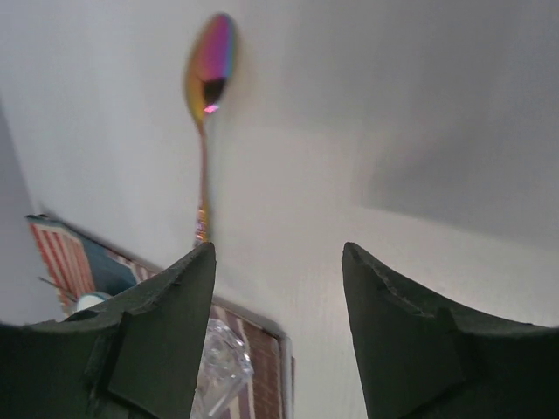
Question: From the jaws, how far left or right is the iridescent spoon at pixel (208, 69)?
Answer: 3.7cm to the left, more or less.

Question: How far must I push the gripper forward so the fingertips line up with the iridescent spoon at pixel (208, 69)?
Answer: Roughly 9.2cm.

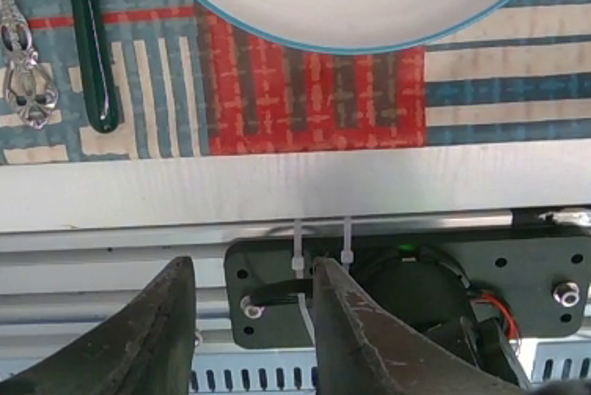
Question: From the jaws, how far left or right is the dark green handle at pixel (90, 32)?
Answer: 7.5cm to the left, more or less.

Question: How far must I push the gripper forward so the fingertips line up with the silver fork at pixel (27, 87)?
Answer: Roughly 15.0cm.

